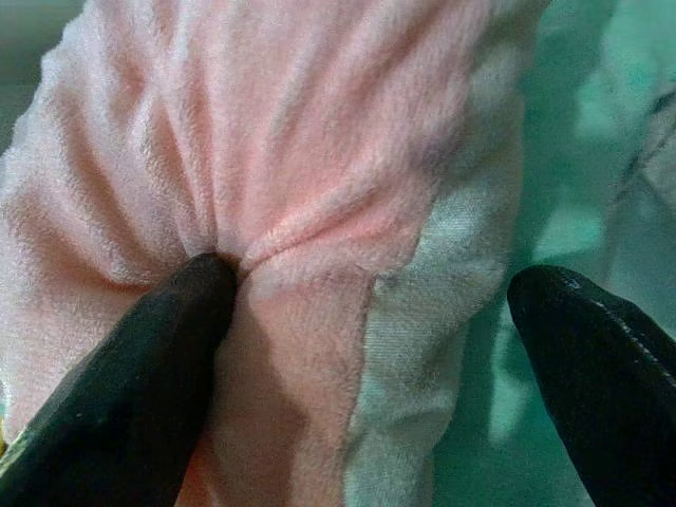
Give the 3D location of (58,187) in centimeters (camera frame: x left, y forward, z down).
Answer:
(6.3, 9.7, -1.4)

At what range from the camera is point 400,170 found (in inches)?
2.99

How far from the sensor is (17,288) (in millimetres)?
92

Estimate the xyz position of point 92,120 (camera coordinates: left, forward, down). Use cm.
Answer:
(5.6, 9.8, -2.9)

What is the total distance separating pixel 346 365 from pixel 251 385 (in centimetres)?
1.9

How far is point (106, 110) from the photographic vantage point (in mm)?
97

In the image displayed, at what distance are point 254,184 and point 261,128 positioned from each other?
11 millimetres

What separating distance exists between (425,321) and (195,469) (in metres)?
0.052

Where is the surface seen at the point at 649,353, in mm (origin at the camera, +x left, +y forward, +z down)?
(-48, 66, 16)

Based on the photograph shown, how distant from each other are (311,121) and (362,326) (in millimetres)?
39

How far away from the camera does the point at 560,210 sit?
0.130 metres

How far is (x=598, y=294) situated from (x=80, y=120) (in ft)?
0.380

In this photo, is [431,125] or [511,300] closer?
[431,125]

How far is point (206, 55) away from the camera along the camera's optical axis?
86 mm

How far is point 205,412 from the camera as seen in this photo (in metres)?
0.083

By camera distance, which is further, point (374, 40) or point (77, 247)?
point (77, 247)

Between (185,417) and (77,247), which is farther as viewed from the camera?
(77,247)

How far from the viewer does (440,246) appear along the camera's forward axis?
8.2cm

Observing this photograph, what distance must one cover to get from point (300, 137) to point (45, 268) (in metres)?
0.064

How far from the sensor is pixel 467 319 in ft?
0.289

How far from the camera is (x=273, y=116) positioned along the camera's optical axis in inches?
3.23
